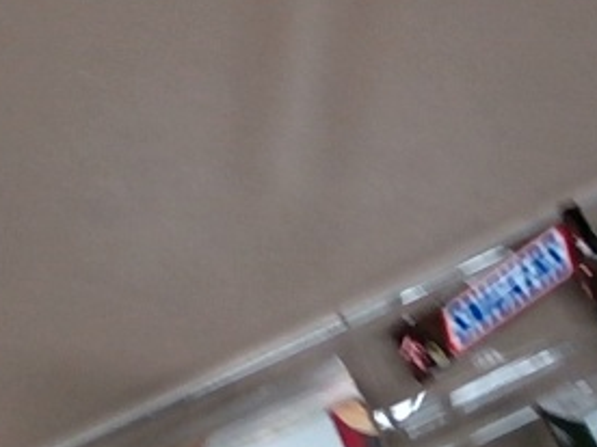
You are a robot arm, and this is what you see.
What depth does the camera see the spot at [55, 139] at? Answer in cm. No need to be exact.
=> 55 cm.
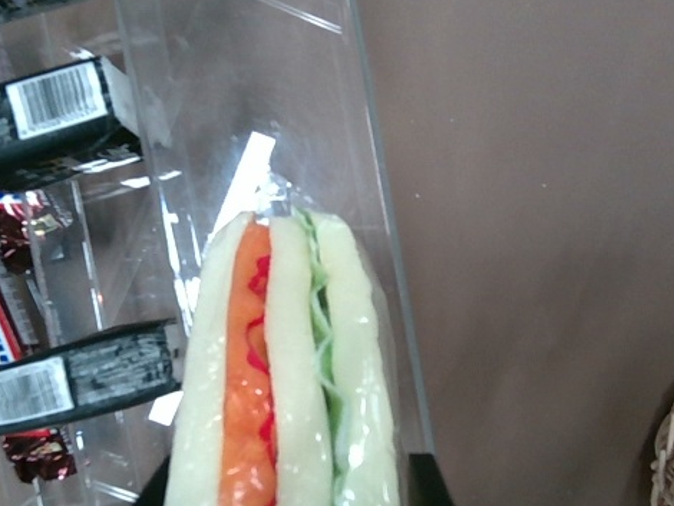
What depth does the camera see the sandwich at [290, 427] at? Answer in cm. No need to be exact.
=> 12 cm.
